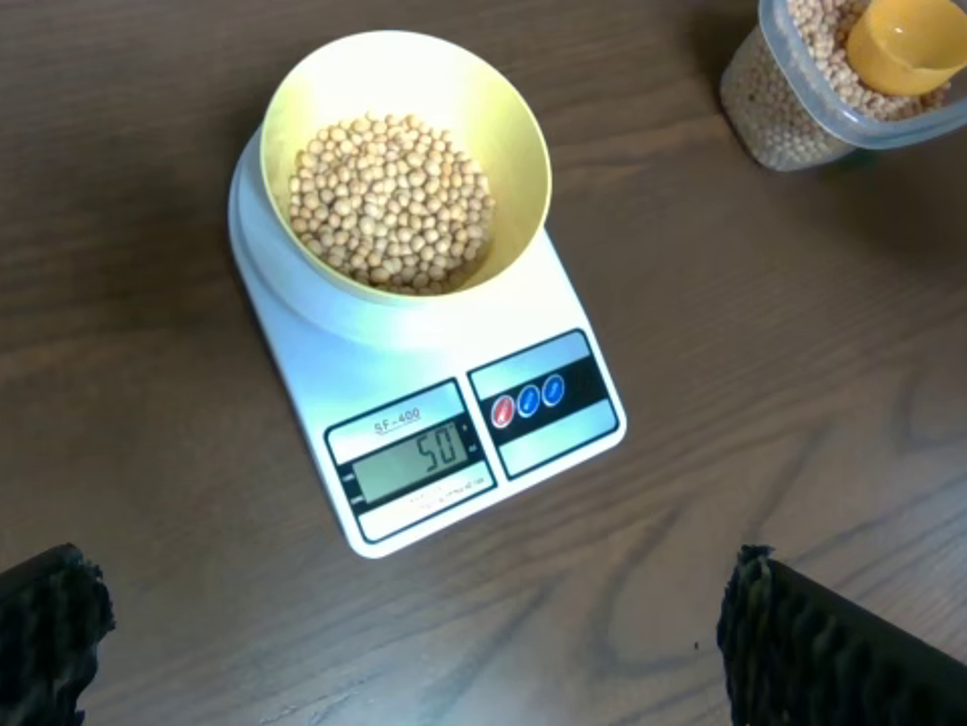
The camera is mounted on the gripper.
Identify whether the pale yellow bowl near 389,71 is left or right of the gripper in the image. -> left
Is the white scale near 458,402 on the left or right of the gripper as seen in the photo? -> right
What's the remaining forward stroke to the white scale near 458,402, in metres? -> 0.198
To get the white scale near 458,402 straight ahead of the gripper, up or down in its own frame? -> down
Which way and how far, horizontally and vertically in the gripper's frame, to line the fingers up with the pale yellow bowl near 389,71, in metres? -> left by 0.013; up by 0.061
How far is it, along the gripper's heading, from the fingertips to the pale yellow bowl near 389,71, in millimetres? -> 244
